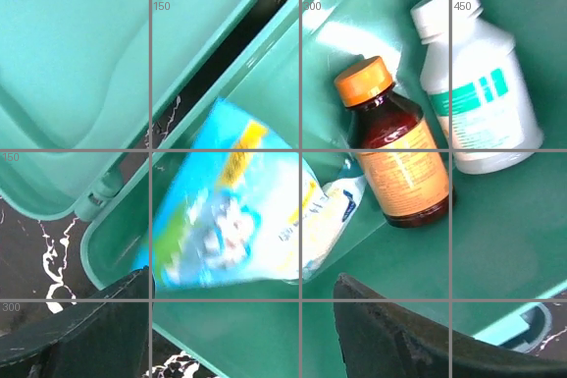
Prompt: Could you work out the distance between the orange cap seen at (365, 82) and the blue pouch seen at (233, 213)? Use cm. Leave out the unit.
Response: 10.1

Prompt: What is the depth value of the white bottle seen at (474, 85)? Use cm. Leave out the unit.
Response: 19.5

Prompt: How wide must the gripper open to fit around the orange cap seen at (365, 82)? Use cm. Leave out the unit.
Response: 2.7

